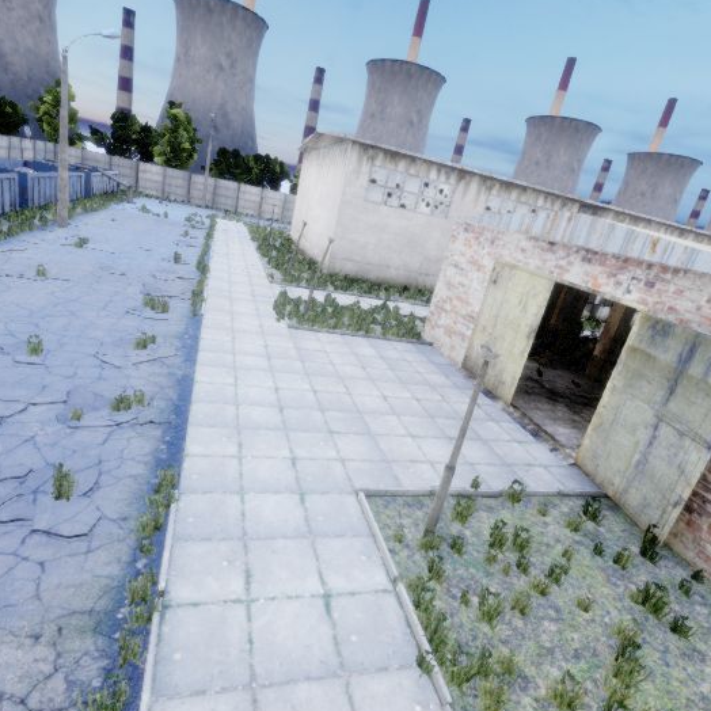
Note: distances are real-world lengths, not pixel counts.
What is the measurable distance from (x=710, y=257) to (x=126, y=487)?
10.9m

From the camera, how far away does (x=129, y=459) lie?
289 inches

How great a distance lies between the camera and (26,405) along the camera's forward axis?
26.3ft

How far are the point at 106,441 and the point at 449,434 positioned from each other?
749cm

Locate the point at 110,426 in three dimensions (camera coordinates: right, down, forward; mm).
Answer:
(-4548, 1305, 7950)

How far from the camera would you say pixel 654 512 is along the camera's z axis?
336 inches

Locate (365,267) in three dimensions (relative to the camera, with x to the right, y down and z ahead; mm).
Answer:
(589, -5545, 27103)

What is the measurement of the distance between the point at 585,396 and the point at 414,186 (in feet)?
105

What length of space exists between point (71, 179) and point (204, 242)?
1307 centimetres

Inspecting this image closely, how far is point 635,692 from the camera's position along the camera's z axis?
523 centimetres

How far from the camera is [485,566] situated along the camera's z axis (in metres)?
7.01

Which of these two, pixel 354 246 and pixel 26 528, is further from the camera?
pixel 354 246

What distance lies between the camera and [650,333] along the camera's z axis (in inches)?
362

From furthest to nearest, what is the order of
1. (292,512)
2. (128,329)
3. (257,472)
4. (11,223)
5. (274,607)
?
(11,223)
(128,329)
(257,472)
(292,512)
(274,607)

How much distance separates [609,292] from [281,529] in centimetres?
898

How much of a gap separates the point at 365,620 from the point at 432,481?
142 inches

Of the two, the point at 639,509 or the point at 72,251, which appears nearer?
the point at 639,509

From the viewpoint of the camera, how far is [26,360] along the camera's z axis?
31.0 ft

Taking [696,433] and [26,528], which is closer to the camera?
[26,528]

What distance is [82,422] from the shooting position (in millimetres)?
7968

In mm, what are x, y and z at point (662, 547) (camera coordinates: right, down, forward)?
(5801, 3615, 8573)

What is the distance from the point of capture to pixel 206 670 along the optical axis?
183 inches

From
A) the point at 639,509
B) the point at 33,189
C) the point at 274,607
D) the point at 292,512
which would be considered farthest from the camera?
the point at 33,189
